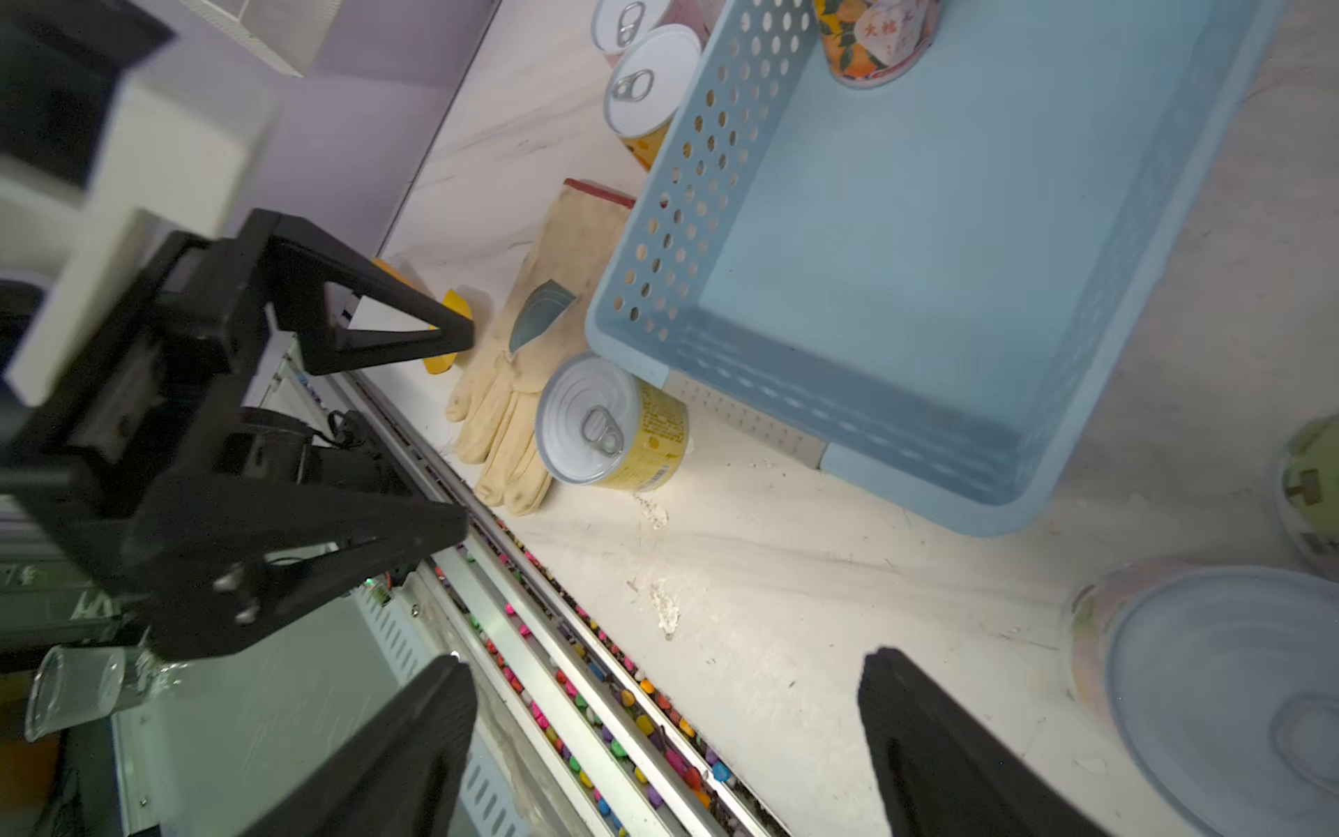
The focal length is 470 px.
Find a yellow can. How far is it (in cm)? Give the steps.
Position in the image: (611, 428)
Edge pixels: (541, 397), (675, 471)
Span in pixels = sqrt((675 - 541)**2 + (471 - 397)**2) = 153 px
Actual span ~ 9.4 cm
Distance from the camera = focal length * actual span / span in pixels = 470 * 9.4 / 153 = 28.9 cm
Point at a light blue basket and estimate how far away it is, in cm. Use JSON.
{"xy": [886, 268], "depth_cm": 26.4}
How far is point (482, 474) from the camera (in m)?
0.381
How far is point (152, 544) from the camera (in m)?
0.108
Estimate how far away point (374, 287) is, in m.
0.197
